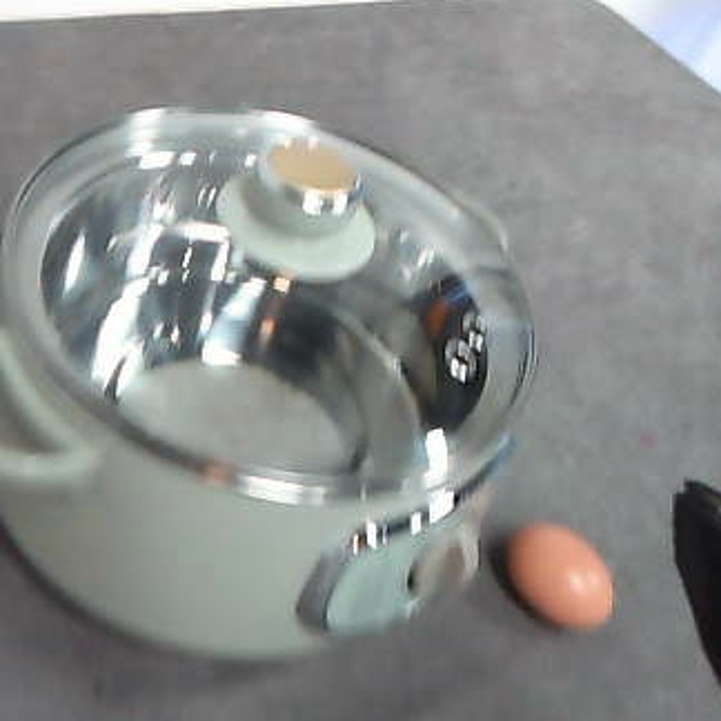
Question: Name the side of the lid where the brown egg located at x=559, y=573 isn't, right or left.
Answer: left

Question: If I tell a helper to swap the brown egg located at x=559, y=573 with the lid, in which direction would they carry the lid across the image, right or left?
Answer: right

